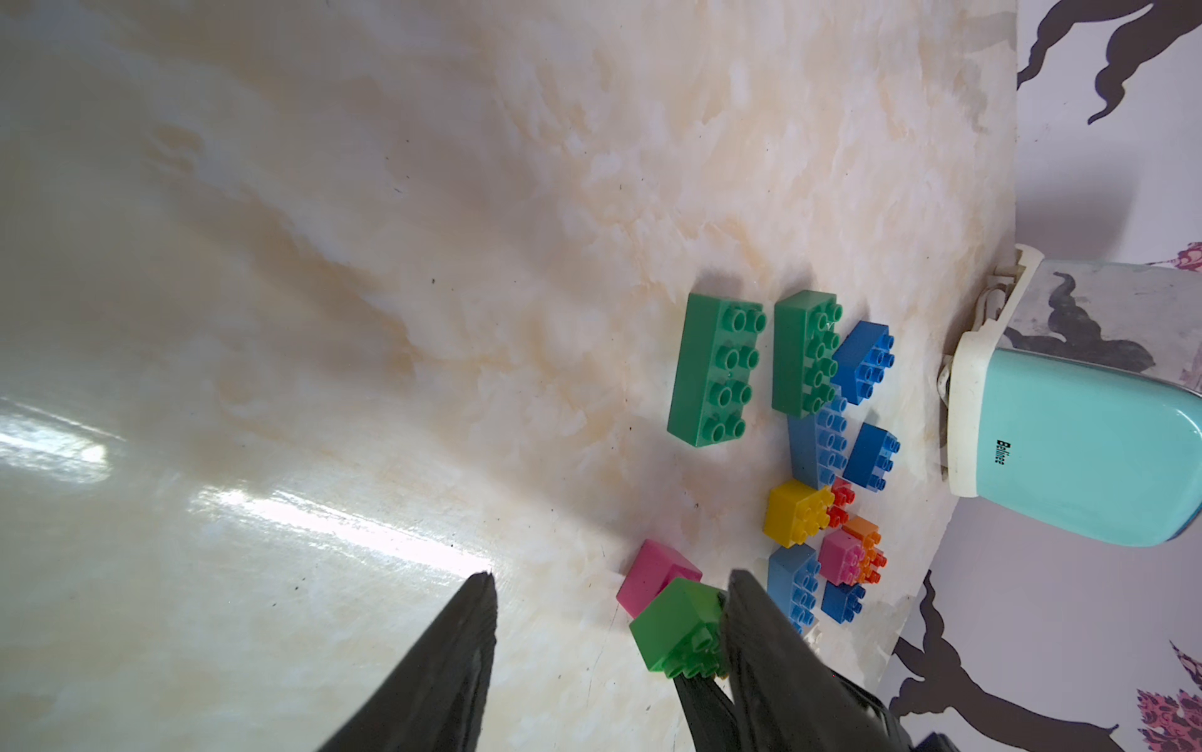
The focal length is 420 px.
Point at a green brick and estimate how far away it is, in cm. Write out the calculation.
Position in the image: (724, 324)
Edges: (705, 444), (729, 299)
Apparent size = √((729 - 705)² + (444 - 299)²) = 147 px
Actual size ≈ 6.1 cm
Distance from the camera = focal length · actual size / apparent size = 420 · 6.1 / 147 = 17.4 cm
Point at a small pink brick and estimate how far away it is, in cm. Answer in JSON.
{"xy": [841, 554], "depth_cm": 34.8}
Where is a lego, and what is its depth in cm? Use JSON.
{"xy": [807, 311], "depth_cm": 22.0}
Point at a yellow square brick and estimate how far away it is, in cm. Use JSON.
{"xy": [795, 518], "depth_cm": 27.0}
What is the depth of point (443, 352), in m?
0.129
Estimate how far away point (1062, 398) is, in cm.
38.4
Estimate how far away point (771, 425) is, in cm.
26.1
